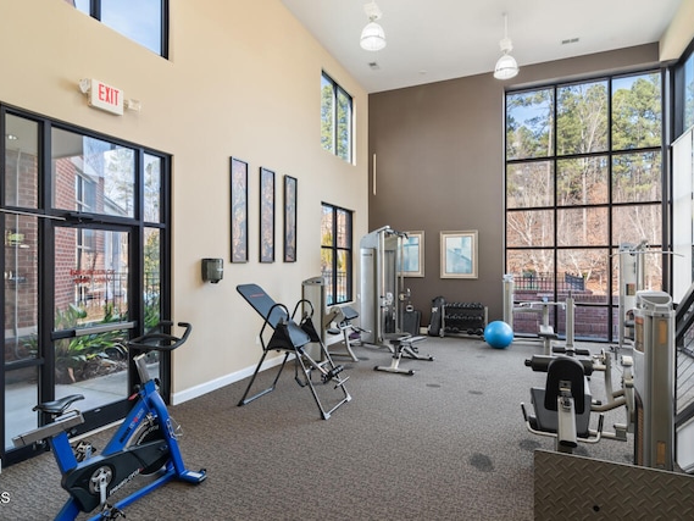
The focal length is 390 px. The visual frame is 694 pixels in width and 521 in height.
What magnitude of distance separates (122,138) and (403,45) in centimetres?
516

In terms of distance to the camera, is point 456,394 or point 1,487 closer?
point 1,487

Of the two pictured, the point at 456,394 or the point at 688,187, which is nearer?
the point at 456,394

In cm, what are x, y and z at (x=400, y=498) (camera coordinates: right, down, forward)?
(33, 147, 241)

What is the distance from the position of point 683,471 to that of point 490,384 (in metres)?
2.39

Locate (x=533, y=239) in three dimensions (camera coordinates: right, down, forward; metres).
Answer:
(3.73, -0.41, 7.69)

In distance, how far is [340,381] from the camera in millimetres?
4489

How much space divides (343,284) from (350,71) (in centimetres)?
434

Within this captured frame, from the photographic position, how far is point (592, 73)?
7.11 metres

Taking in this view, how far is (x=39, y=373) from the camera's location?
123 inches

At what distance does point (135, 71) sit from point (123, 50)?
0.18 metres

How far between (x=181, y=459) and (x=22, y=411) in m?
1.40

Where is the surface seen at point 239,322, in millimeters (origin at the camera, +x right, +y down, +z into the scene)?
(-1352, 789, 5014)

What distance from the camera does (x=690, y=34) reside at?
560 cm

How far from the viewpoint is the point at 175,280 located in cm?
416

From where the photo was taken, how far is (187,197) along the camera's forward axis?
432 cm

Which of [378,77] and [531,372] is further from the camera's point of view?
[378,77]

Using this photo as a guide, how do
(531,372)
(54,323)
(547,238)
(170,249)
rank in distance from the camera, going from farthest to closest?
(547,238) → (531,372) → (170,249) → (54,323)

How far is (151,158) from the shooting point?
406 cm

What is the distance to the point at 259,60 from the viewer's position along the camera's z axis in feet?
17.7

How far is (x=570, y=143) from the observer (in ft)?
24.3

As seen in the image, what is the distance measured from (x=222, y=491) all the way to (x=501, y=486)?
180cm

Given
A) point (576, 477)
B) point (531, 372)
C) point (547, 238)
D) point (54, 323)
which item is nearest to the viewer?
point (576, 477)
